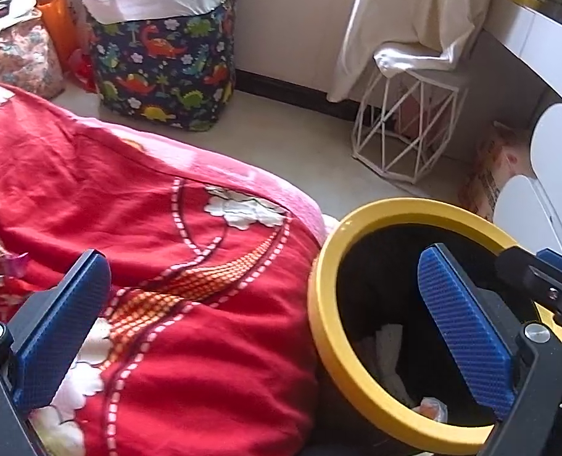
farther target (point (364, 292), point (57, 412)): point (364, 292)
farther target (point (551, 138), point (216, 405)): point (551, 138)
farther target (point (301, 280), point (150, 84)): point (150, 84)
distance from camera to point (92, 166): 32 cm
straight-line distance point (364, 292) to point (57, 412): 36 cm
